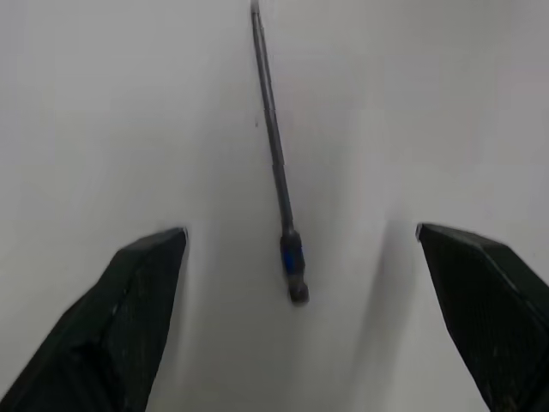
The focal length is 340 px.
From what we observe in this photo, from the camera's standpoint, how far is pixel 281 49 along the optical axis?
0.11m

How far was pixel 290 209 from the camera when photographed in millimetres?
113

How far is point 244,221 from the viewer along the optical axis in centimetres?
11.1

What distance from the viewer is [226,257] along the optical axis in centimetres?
11.0

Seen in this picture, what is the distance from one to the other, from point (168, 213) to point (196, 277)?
2.3 centimetres

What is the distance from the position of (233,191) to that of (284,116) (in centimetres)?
3.1

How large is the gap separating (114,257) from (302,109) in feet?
0.25

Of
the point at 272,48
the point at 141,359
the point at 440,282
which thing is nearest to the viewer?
the point at 141,359

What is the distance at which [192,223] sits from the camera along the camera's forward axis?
4.27 inches

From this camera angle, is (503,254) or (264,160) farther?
(264,160)

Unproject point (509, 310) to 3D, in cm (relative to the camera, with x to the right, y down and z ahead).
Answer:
(4.6, 2.0, 6.3)

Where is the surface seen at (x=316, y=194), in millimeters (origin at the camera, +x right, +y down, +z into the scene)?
(16, -4, 115)

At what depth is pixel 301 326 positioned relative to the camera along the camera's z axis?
0.12 m

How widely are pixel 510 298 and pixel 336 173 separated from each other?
0.212ft

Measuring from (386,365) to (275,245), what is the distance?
6.6 cm

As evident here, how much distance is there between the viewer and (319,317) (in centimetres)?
11.8

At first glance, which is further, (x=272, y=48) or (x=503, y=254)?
(x=272, y=48)

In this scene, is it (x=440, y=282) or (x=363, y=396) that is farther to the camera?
(x=363, y=396)

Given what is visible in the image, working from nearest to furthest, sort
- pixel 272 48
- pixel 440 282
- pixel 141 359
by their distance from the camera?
pixel 141 359 → pixel 440 282 → pixel 272 48

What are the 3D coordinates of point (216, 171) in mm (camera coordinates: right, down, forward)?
(-18, -12, 110)

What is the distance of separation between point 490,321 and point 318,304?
5.8 centimetres

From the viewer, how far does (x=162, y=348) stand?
0.256ft

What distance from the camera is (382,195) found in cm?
12.1
